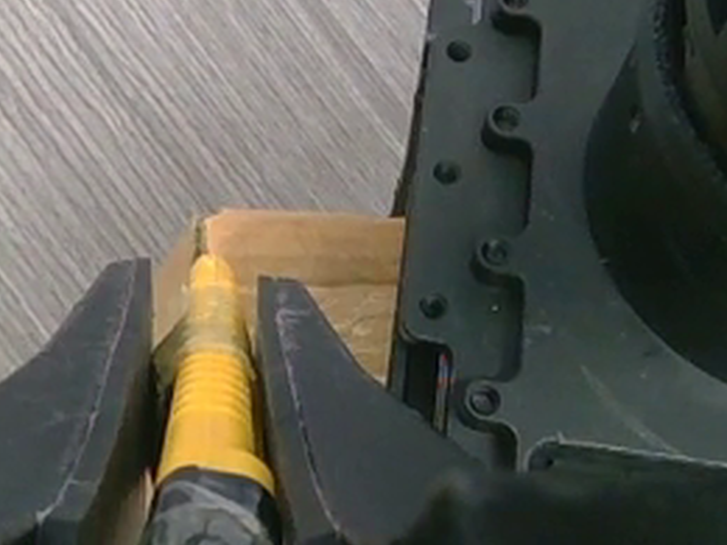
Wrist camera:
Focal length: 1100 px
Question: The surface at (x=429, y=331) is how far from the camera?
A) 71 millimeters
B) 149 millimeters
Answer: B) 149 millimeters

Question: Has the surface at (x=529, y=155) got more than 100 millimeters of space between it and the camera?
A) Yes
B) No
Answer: A) Yes

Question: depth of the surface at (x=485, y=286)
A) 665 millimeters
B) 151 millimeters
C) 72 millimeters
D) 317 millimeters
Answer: B) 151 millimeters

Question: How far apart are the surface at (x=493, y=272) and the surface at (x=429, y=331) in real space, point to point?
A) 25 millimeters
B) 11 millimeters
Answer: B) 11 millimeters

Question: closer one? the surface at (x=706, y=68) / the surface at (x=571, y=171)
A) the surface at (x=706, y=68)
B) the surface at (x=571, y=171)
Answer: A) the surface at (x=706, y=68)

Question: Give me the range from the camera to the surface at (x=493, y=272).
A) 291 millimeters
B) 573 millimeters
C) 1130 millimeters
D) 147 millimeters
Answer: D) 147 millimeters

